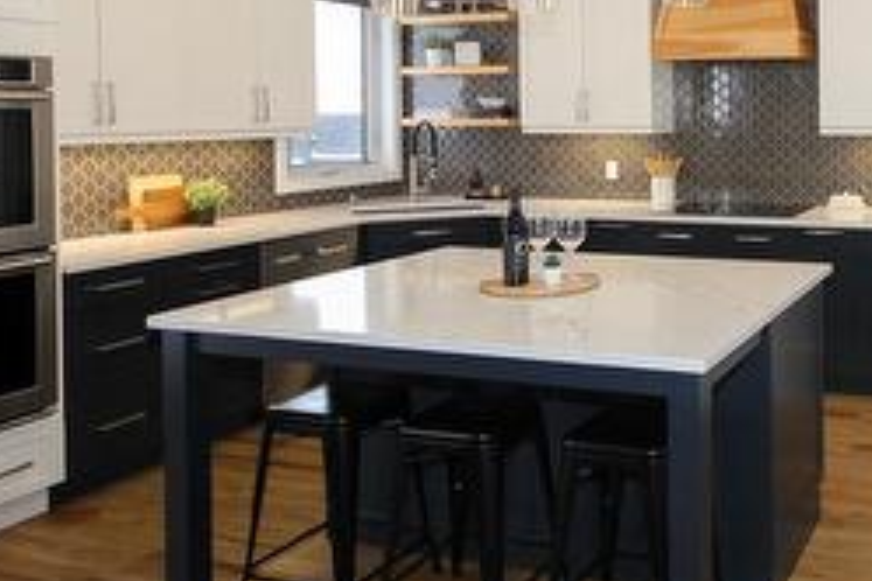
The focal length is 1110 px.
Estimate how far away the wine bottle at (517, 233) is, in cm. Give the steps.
Edge pixels: (516, 191), (516, 287)
Physical size ≈ 28.2 cm
Size in the image = 287 - 191 = 96 px
Depth = focal length * physical size / size in the image = 1110 * 28.2 / 96 = 326.1 cm
